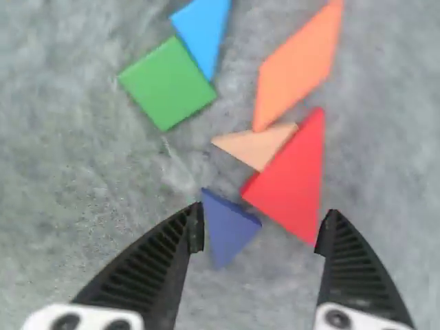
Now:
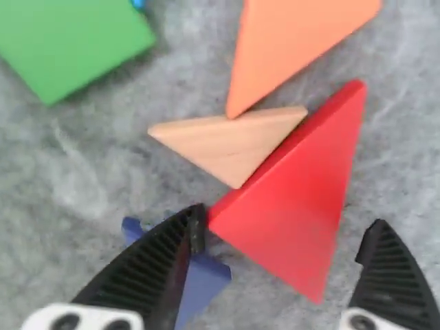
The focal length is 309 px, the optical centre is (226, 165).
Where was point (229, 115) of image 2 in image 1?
[254, 130]
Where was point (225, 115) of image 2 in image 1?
[251, 130]
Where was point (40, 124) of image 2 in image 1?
[154, 141]
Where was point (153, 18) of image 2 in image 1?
[214, 85]
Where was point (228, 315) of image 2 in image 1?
[258, 258]
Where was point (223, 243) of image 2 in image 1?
[253, 206]
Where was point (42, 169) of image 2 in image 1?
[152, 166]
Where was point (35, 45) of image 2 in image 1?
[162, 103]
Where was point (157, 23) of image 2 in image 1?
[215, 87]
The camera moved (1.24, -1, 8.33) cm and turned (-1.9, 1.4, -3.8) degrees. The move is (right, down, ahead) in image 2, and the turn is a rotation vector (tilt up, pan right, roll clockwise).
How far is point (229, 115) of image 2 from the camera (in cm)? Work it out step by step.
Same point in image 1: (254, 130)
Lens distortion: small
Corrected for the turn = (254, 130) rotated by (1.9, -1.4, 3.8) degrees = (249, 121)
Parallax in x = 249 − 229 = 20 px
Pixels from centre = 249 − 226 = 23 px
Depth = (focal length × move right − pixels from centre × move ahead) ÷ parallax = (309 × 1.24 − 23 × 8.33) ÷ 20 = (383.16 − 191.59) ÷ 20 = 191.57 ÷ 20 = 9.6 cm
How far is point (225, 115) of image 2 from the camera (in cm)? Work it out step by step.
Same point in image 1: (251, 130)
Lens distortion: small
Corrected for the turn = (251, 130) rotated by (1.9, -1.4, 3.8) degrees = (246, 121)
Parallax in x = 246 − 225 = 21 px
Pixels from centre = 246 − 226 = 20 px
Depth = (focal length × move right − pixels from centre × move ahead) ÷ parallax = (309 × 1.24 − 20 × 8.33) ÷ 21 = (383.16 − 166.6) ÷ 21 = 216.56 ÷ 21 = 10.3 cm
